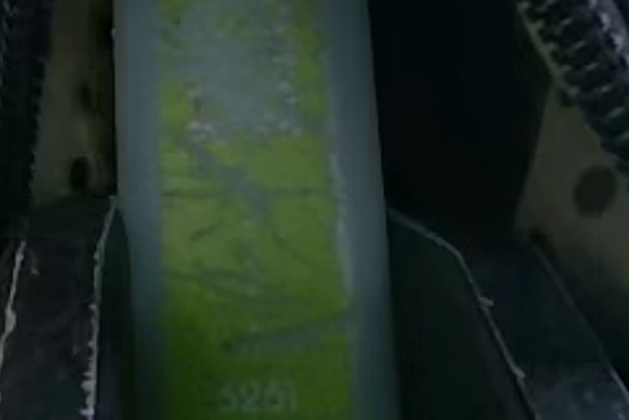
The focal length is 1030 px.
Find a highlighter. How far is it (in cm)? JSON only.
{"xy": [246, 87], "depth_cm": 8.8}
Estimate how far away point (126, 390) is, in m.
0.076
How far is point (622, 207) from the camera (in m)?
0.072
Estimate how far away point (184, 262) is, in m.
0.085
